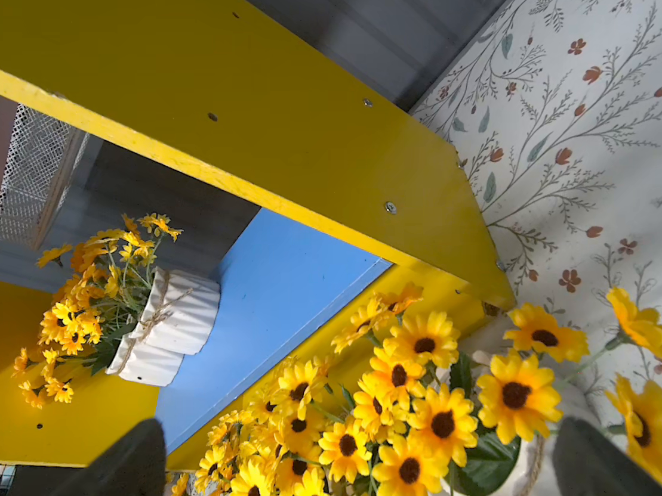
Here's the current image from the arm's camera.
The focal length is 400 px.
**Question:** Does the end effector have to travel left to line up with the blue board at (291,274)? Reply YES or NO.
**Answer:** YES.

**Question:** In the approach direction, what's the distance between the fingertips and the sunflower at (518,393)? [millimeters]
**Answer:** 66

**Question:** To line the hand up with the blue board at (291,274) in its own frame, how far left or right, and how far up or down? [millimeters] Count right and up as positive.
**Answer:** (-75, -128)

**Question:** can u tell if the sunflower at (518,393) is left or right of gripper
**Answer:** right

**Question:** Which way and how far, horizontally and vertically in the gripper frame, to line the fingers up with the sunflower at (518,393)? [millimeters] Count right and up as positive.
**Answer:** (67, -60)

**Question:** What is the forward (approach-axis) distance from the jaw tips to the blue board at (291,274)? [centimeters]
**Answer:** 25.2

